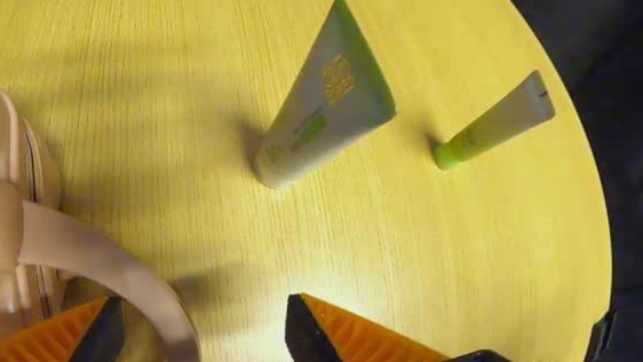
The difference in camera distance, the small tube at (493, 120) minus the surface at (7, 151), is 13 centimeters.
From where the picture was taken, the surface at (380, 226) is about 27 centimeters away.
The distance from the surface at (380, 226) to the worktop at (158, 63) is 22 centimeters.
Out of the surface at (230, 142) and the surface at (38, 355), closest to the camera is the surface at (38, 355).
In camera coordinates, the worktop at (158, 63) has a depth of 24 centimeters.
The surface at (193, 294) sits 21 centimeters from the camera.
